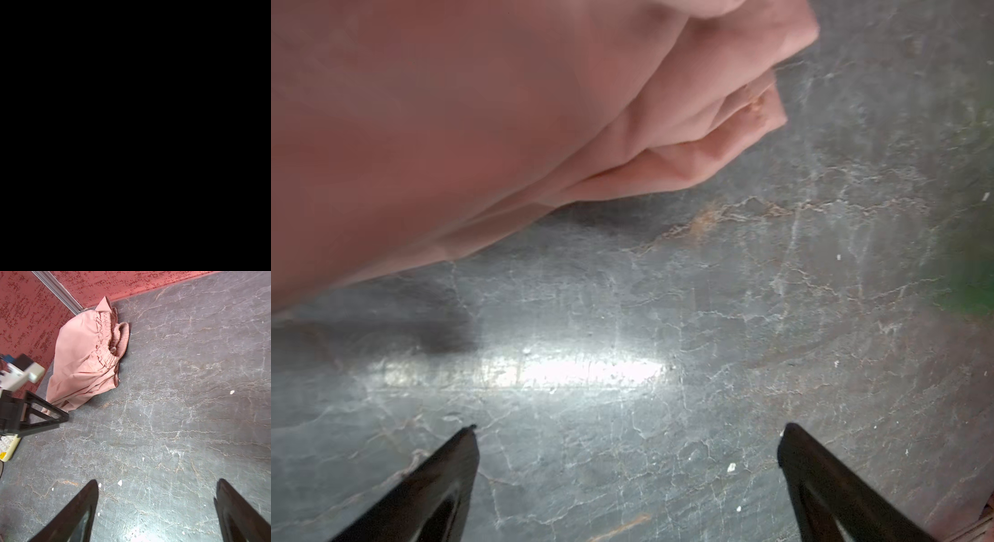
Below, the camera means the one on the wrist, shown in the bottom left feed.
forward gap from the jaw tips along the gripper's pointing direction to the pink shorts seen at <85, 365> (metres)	0.359
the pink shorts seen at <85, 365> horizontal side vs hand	left
